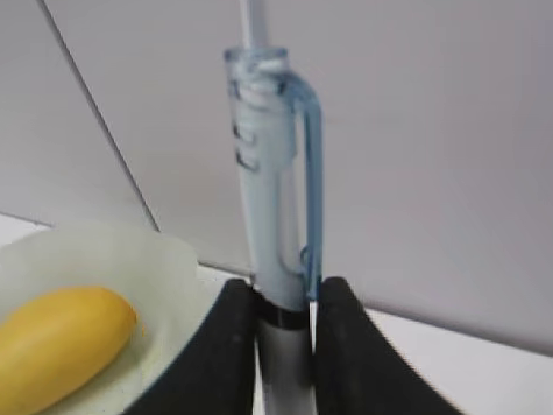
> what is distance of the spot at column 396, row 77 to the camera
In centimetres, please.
Looks like 23.6 cm.
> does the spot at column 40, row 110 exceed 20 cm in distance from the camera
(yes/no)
Yes.
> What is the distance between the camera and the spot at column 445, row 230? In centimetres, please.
The depth is 29.0 cm.
